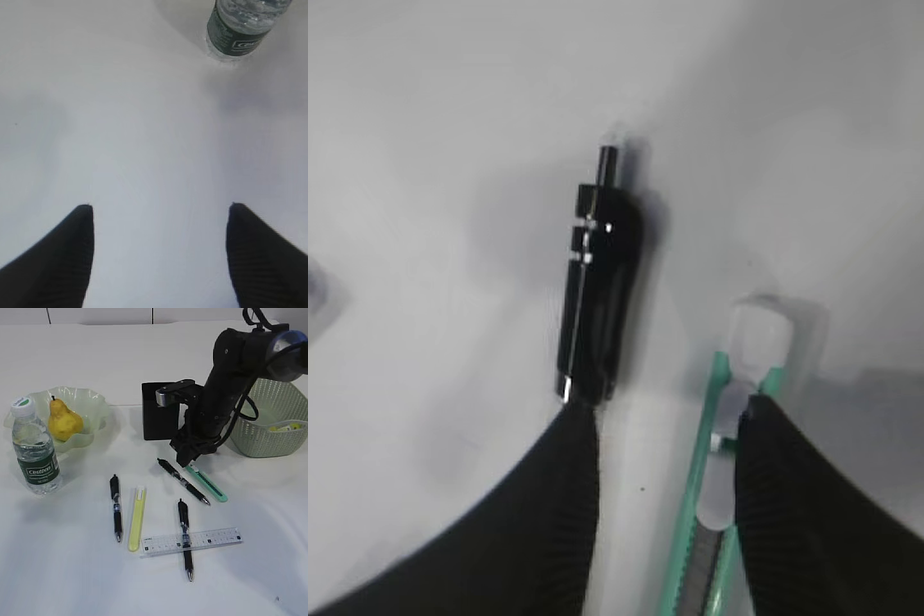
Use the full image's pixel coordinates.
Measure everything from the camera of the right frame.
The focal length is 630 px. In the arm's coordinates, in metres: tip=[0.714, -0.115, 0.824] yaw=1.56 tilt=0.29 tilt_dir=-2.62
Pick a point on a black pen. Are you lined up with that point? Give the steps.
Black pen: at (596, 310)
Going straight down, the gripper lands at: (677, 373)
Offset right in the image ≈ -0.018 m
Offset up in the image ≈ 0.017 m
Image right, in the arm's axes = (cos(yaw), sin(yaw)) = (cos(1.56), sin(1.56)) = (0.011, 1.000)
Image up, in the arm's axes = (-sin(yaw), cos(yaw)) = (-1.000, 0.011)
Move = offset right × image right + offset up × image up = -0.018 × (0.011, 1.000) + 0.017 × (-1.000, 0.011) = (-0.017, -0.018) m
New position = tip + move = (0.714, -0.115) + (-0.017, -0.018) = (0.697, -0.133) m
Distance to move = √((-0.017)² + (-0.018)²) = 0.025 m
Lined up (within 0.02 m)? 0.025 ≥ 0.02, so no
